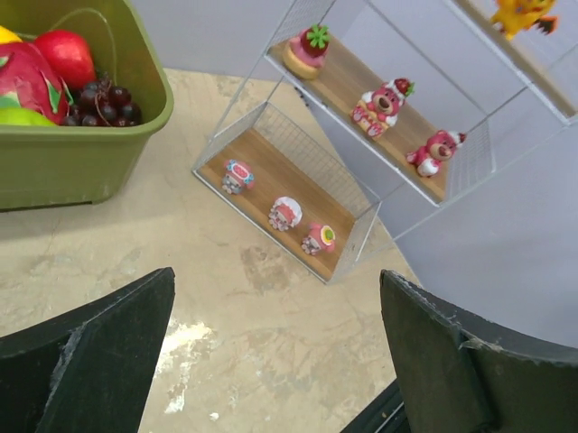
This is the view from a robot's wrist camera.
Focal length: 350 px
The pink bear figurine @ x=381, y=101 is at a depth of 41 centimetres.
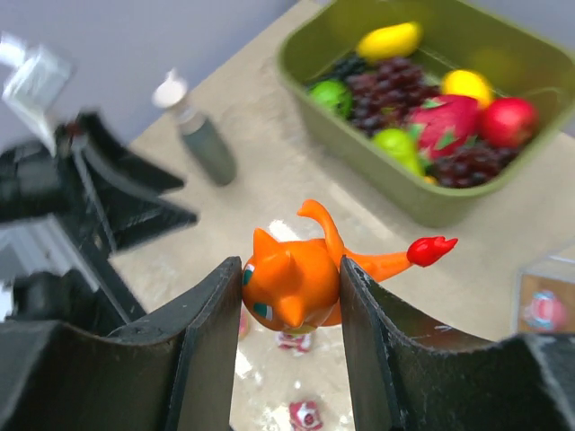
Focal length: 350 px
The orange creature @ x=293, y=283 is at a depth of 13 centimetres.
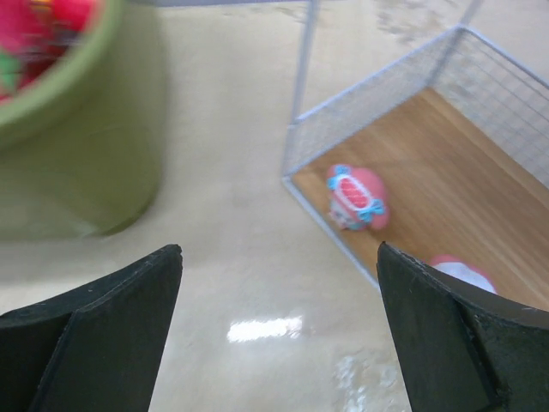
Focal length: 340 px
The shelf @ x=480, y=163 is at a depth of 32 centimetres.
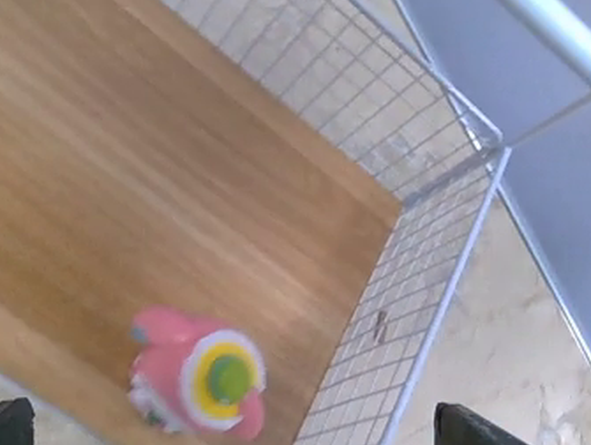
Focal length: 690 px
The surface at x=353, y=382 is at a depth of 29 centimetres.
